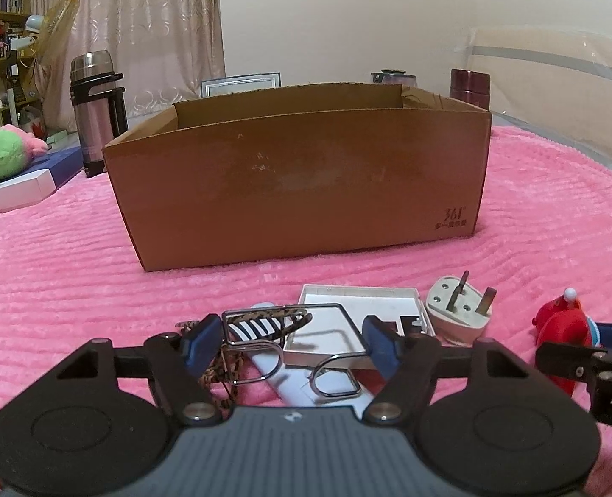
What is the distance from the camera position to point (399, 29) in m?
1.196

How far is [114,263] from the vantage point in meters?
0.289

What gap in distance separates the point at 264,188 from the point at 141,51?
2091 mm

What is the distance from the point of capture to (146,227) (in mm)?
251

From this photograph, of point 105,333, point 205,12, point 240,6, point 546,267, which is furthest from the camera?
point 205,12

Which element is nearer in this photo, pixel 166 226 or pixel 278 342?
pixel 278 342

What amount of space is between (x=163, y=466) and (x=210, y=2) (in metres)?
2.197

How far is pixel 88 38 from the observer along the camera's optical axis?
139.4 centimetres

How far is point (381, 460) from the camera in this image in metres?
0.046

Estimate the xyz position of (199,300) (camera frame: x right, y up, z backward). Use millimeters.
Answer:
(-85, -42, -241)

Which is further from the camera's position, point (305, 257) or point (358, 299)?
point (305, 257)

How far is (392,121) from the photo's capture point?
223 mm

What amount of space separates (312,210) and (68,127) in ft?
7.722

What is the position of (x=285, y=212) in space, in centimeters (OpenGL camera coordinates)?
(-1.7, 3.0, -25.8)

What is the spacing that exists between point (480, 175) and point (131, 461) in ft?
1.015

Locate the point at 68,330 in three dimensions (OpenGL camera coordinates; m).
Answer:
(-0.197, -0.071, -0.204)

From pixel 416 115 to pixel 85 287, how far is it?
1.099 ft

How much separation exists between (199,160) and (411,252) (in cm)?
20.0

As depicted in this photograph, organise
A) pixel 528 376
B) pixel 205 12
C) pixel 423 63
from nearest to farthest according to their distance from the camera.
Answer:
pixel 528 376 → pixel 423 63 → pixel 205 12

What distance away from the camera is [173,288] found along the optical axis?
25.5 cm

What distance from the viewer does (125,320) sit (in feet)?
0.720

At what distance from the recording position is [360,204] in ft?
0.857

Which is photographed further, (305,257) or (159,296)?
(305,257)
